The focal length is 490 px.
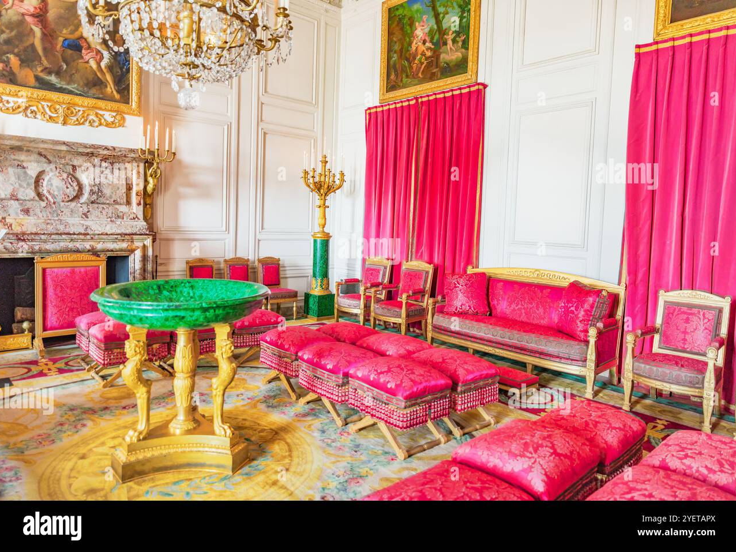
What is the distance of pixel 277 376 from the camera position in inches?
176

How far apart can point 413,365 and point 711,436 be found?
1.60 m

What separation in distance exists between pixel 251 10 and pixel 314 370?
2497mm

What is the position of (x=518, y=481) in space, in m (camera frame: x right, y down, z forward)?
(0.59, 0.81, 1.94)

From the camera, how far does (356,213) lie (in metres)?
7.87

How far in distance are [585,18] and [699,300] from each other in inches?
118

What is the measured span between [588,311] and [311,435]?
2727 mm

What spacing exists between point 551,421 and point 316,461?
137cm

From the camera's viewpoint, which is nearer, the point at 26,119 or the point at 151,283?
the point at 151,283

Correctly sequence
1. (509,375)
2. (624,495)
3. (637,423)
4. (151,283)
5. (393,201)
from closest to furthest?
(624,495), (637,423), (151,283), (509,375), (393,201)

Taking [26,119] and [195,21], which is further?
[26,119]

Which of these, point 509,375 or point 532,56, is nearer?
point 509,375

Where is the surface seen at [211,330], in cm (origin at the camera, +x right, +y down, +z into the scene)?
(-145, 51, 454)

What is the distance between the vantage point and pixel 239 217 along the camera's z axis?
722cm

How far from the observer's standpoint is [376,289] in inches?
251

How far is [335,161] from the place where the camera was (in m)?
8.27

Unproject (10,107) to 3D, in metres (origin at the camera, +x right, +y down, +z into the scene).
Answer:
(-3.77, -1.77, 5.16)

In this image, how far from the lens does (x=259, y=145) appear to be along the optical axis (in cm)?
735

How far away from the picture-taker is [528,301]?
17.0ft

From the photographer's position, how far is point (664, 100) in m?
4.38

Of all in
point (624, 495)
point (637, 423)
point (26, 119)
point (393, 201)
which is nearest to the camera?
point (624, 495)

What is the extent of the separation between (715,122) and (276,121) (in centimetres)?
562

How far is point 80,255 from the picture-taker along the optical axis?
17.5ft
